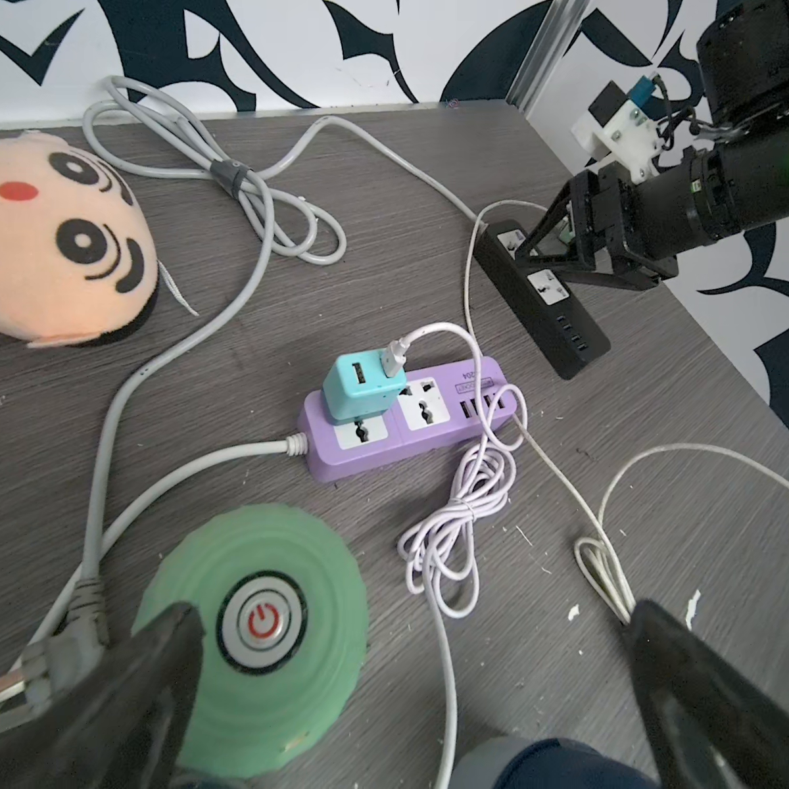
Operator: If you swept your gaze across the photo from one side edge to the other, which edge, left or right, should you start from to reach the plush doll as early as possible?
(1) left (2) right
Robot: (1) left
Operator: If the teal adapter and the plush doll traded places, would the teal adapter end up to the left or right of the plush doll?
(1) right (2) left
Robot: (2) left
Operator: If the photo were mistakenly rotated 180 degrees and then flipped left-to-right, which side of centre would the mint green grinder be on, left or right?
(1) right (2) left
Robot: (2) left
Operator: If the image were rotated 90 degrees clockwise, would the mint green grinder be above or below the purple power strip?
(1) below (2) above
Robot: (2) above
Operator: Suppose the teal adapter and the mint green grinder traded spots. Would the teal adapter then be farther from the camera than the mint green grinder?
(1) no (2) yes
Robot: (1) no
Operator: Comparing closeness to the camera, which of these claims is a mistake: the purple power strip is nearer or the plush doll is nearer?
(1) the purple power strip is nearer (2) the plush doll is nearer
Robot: (1) the purple power strip is nearer
